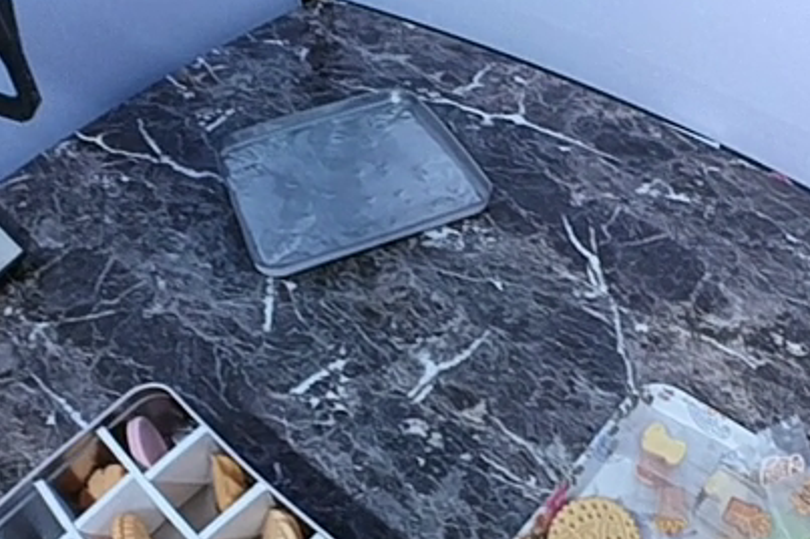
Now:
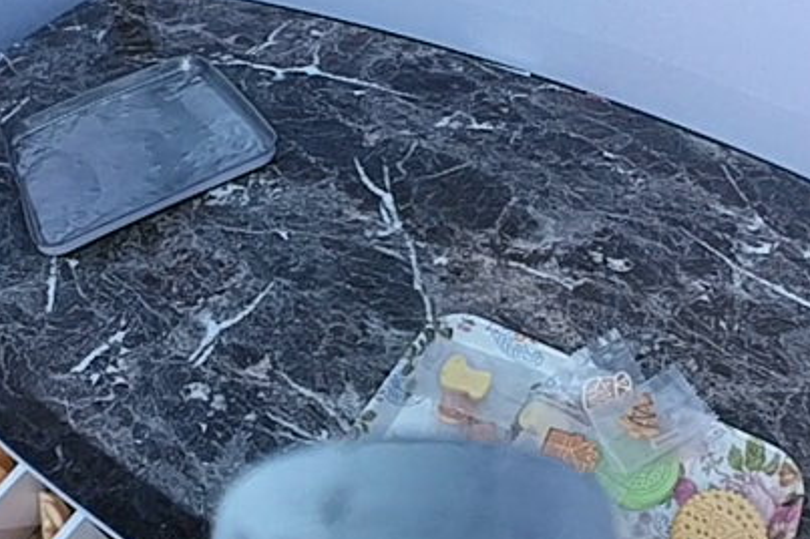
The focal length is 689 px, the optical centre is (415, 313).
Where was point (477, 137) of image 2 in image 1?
[675, 208]
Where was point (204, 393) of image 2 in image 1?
[422, 429]
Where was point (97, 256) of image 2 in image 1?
[315, 282]
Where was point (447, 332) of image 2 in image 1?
[648, 399]
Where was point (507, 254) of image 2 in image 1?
[700, 328]
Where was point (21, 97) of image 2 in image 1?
[225, 107]
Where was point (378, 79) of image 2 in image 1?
[582, 136]
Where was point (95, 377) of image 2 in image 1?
[315, 401]
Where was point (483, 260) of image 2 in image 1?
[679, 332]
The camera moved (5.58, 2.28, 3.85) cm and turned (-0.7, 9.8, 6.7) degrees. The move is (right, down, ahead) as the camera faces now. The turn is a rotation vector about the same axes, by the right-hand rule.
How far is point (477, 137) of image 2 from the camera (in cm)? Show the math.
In image 1: (675, 208)
Lens distortion: too large to triangulate
Depth ≈ 48.9 cm
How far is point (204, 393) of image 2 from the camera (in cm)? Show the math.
In image 1: (422, 429)
Lens distortion: too large to triangulate
Depth ≈ 35.0 cm
